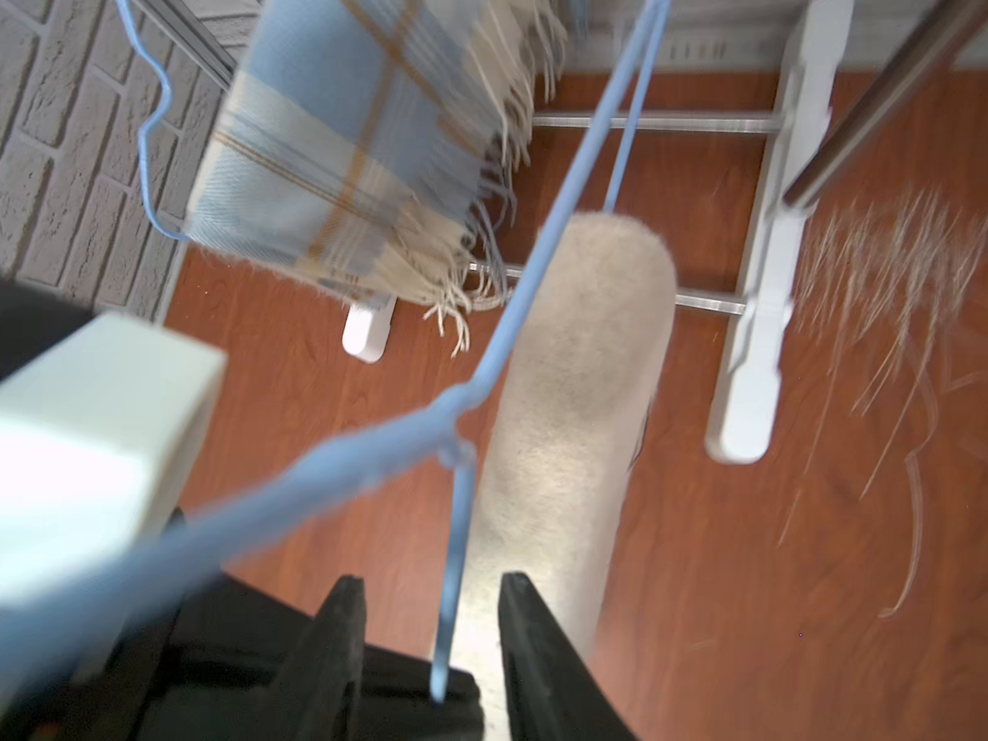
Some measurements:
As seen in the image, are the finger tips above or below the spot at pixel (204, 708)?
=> above
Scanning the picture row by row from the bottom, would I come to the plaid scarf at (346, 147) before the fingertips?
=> no
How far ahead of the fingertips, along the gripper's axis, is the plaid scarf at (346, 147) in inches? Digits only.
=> 9.3
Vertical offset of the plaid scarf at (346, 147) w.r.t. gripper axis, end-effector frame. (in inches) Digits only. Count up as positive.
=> +3.3
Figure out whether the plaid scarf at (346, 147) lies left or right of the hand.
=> left
